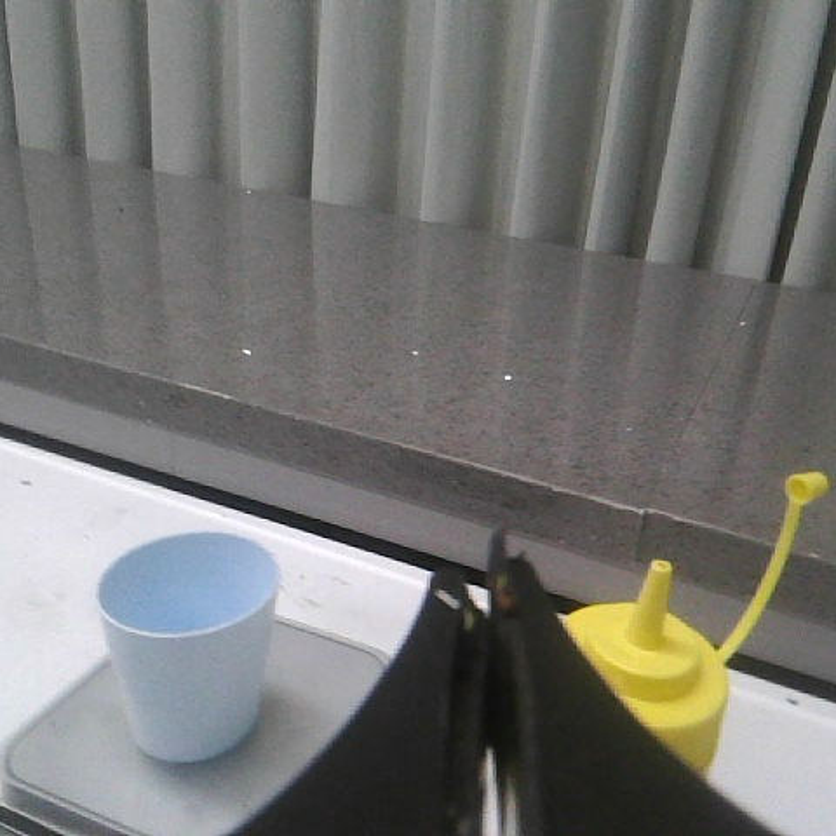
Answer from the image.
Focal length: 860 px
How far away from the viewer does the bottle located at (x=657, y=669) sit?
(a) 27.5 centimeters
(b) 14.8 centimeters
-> a
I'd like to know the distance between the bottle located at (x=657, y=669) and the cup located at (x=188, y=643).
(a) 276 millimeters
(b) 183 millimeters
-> b
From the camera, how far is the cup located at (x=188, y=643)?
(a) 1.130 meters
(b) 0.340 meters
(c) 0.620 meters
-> b
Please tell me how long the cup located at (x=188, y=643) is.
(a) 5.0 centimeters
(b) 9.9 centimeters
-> b
